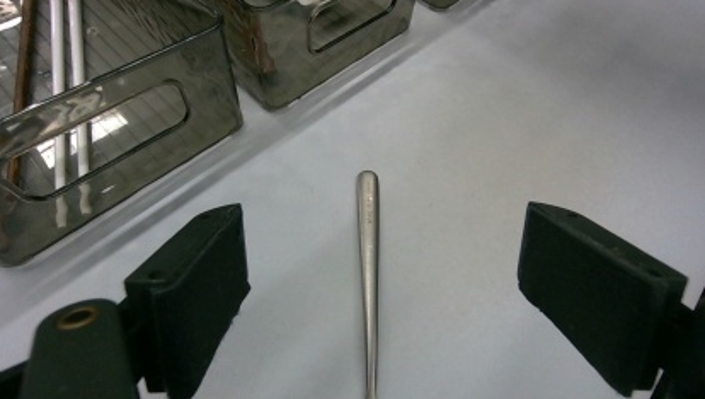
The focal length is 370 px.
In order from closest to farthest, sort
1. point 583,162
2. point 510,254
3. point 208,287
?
1. point 208,287
2. point 510,254
3. point 583,162

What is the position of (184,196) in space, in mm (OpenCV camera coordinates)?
(-98, -2, 217)

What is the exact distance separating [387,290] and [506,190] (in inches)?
4.10

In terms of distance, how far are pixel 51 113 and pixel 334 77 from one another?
17.5 cm

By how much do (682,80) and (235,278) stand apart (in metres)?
0.388

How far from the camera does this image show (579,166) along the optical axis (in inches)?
9.85

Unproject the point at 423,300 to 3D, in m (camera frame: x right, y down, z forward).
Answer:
(0.038, 0.054, 0.196)

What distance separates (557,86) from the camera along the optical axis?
0.949 feet

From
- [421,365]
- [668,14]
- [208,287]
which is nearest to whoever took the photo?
[208,287]

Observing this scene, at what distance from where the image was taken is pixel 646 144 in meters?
0.265

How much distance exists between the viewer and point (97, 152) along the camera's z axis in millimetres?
223

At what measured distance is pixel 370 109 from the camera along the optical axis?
0.859ft

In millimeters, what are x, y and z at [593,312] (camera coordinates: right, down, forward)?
(50, 23, 75)

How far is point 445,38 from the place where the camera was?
309 millimetres

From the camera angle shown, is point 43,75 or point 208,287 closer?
point 208,287

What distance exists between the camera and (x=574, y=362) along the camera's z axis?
0.610ft

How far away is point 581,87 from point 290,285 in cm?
27.0

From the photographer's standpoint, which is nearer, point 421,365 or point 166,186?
point 421,365

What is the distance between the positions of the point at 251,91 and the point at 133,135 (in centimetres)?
7.9

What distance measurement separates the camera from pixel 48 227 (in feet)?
0.605

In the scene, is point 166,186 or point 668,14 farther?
point 668,14

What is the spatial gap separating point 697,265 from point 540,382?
0.426 ft

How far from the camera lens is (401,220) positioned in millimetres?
219
